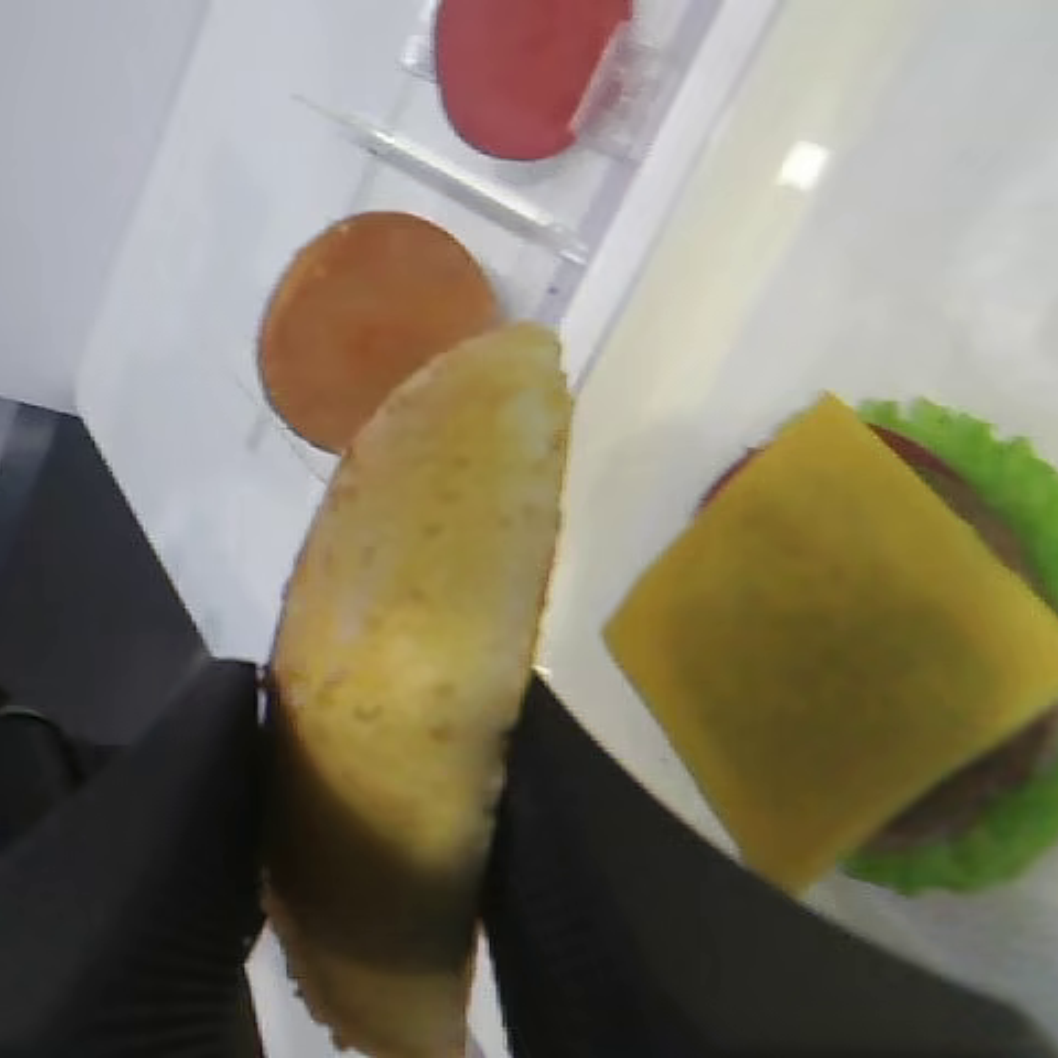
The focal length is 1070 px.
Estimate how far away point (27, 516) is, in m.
0.865
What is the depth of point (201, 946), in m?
0.086
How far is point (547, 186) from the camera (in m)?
0.427
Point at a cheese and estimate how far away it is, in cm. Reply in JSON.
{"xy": [829, 644], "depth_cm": 24.6}
